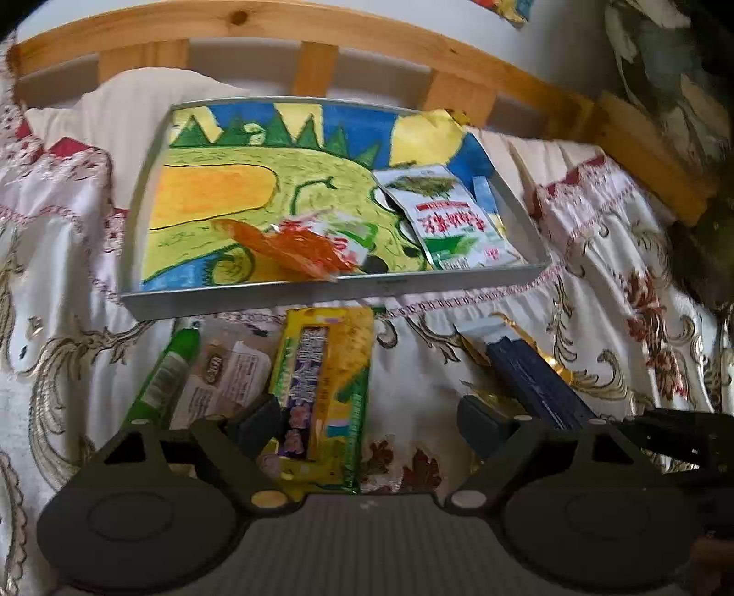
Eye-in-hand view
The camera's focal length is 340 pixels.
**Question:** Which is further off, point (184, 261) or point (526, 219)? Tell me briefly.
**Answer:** Measured from the camera, the farther of point (184, 261) and point (526, 219) is point (526, 219).

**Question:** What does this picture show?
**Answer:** A gripper faces assorted packets and a shallow, brightly painted box lying on a patterned cloth, with a wooden rail behind.

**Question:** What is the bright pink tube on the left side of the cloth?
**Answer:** The tube is green, not pink.

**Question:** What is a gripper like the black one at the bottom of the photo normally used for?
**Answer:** It is used for grasping and picking up objects.

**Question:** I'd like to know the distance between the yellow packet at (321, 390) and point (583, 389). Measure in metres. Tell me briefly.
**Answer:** Between the yellow packet at (321, 390) and point (583, 389), the distance is 0.21 metres.

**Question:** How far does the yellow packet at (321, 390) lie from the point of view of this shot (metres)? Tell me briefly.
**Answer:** The distance between the lens and the yellow packet at (321, 390) is 0.16 metres.

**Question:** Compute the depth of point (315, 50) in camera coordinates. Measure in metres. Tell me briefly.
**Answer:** Measured from the camera, point (315, 50) is 0.32 metres away.

